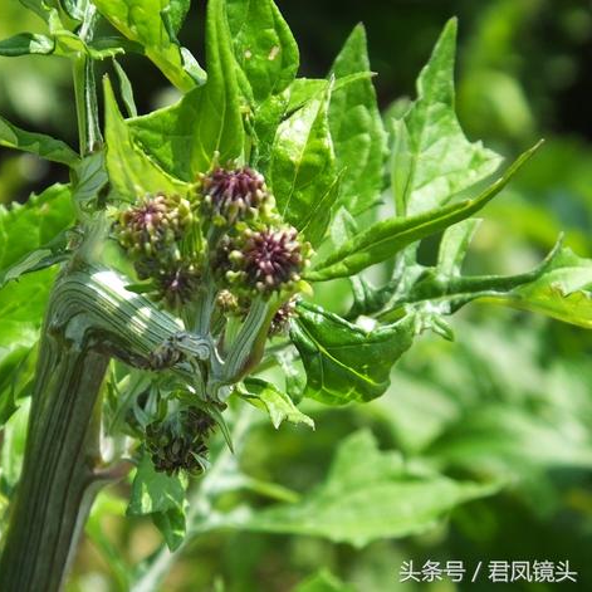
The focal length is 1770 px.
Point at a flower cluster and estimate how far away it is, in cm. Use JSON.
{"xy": [160, 245], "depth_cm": 23.7}
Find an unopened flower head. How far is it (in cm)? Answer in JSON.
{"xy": [269, 259], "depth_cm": 23.4}
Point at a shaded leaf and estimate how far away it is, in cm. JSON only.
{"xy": [363, 499], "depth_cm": 37.1}
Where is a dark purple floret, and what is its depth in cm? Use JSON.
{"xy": [234, 192], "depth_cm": 23.4}
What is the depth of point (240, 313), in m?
0.246
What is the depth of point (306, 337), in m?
0.255
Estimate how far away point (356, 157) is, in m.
0.287
